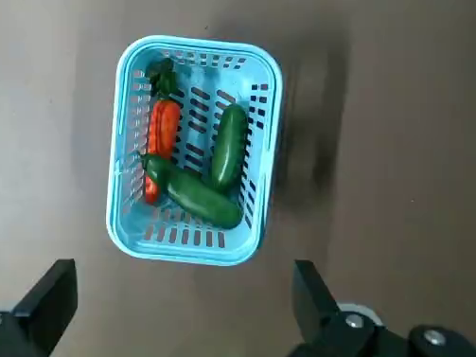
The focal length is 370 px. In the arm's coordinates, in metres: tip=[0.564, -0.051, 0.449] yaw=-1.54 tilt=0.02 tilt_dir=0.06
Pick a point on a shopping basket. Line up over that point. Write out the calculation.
Shopping basket: pixel (187, 149)
Going straight down, the gripper lands at: (203, 142)
Gap right in the image ~ -0.025 m
Gap up in the image ~ -0.011 m
Image right, in the arm's axes = (cos(yaw), sin(yaw)) = (cos(-1.54), sin(-1.54)) = (0.031, -1.000)
Image up, in the arm's axes = (-sin(yaw), cos(yaw)) = (1.000, 0.031)
Move = gap right * image right + gap up * image up = -0.025 * (0.031, -1.000) + (-0.011) * (1.000, 0.031) = (-0.012, 0.025) m
Goal = tip + move = (0.564, -0.051) + (-0.012, 0.025) = (0.552, -0.026) m
Length of the move = sqrt((-0.012)**2 + 0.025**2) = 0.028 m
Lined up already (within 0.02 m)? 0.028 >= 0.02, so no
